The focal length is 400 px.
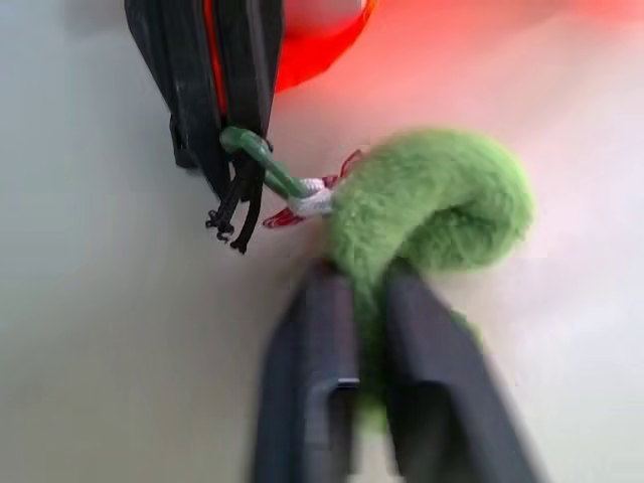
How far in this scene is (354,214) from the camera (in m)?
0.078

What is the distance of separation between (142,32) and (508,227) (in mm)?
86

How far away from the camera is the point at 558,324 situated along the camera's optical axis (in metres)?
0.106

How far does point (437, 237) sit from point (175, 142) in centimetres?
6.8

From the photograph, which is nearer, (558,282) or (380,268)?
(380,268)

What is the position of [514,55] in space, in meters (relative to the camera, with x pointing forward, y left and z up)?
(0.135, -0.066, 0.063)

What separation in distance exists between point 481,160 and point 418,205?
0.67 inches

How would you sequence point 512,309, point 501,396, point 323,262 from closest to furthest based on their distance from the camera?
1. point 501,396
2. point 323,262
3. point 512,309

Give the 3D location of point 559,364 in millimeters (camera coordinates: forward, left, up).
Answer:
(103, -62, -32)

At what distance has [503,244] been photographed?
8.8 cm

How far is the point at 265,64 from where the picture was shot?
3.46 inches

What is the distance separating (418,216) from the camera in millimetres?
81

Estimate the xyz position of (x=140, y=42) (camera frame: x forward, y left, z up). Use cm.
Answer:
(8.1, 3.7, 4.1)

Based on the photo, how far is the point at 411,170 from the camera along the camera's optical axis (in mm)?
82

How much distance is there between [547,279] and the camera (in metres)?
0.109

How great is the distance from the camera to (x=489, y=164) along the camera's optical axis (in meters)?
0.083

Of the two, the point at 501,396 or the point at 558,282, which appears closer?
the point at 501,396

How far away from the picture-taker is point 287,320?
0.067m

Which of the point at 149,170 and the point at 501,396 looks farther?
the point at 149,170

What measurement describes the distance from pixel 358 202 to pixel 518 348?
0.061 meters

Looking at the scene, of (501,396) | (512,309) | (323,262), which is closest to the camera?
(501,396)

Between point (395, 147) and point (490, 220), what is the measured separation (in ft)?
0.086

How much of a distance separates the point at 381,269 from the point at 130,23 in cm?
7.2
